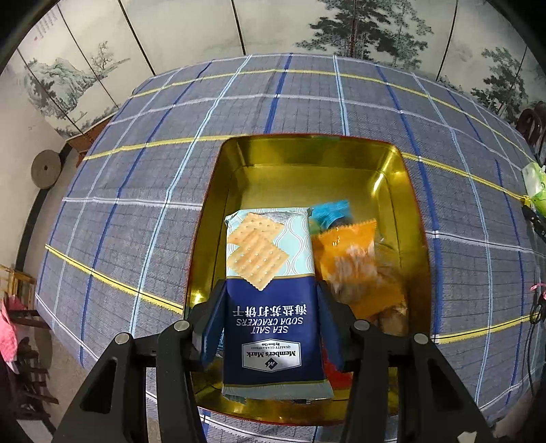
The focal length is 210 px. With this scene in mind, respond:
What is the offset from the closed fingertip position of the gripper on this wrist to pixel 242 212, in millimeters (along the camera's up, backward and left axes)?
(47, -3, 19)

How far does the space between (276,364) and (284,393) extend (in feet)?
0.053

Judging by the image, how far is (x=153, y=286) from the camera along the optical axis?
193 millimetres

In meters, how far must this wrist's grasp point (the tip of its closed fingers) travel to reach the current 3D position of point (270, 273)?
0.023

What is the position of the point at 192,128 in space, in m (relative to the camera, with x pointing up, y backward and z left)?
(0.161, -0.283, 0.125)

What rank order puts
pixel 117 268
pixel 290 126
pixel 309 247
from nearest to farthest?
pixel 309 247 < pixel 117 268 < pixel 290 126

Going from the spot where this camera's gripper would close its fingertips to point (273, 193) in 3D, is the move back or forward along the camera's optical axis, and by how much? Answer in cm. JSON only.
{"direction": "forward", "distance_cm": 8.7}

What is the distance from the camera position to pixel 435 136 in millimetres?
234

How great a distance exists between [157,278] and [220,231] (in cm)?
8.9

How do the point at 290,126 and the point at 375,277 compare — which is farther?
the point at 290,126

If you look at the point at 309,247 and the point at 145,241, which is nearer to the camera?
the point at 309,247

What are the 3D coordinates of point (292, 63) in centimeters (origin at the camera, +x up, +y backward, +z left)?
(36.5, -34.8, -4.4)

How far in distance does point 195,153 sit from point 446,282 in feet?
1.121

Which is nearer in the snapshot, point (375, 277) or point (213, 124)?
point (375, 277)

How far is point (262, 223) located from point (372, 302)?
90mm

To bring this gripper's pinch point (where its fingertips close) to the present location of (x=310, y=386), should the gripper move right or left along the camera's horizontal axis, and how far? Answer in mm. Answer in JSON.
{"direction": "right", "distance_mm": 19}

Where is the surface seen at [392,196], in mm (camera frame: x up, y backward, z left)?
(37, -194, -127)

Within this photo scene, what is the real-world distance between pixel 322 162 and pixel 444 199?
6.48 inches

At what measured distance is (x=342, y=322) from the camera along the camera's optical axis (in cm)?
7.7

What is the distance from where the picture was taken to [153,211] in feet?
0.755

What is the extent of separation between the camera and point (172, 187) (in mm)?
239

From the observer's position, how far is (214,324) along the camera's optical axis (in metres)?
0.083

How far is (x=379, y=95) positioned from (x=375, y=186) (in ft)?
0.718

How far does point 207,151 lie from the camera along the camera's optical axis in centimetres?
25.6

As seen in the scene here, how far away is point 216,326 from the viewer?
0.085m

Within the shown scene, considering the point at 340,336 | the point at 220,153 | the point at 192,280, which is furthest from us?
the point at 220,153

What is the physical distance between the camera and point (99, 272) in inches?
8.13
